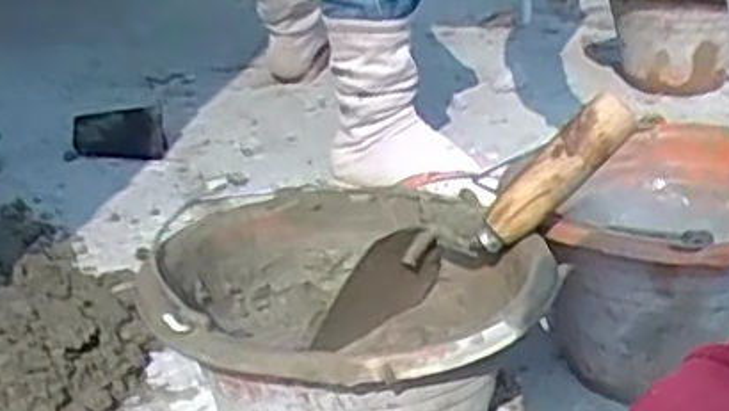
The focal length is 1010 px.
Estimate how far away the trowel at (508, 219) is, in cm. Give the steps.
Edge pixels: (315, 333), (637, 121)
Physical size ≈ 26.1 cm
Size in the image = √((637 − 315)² + (333 − 121)²) = 386 px
Distance from the camera = focal length × physical size / size in the image = 1010 × 26.1 / 386 = 68.3 cm
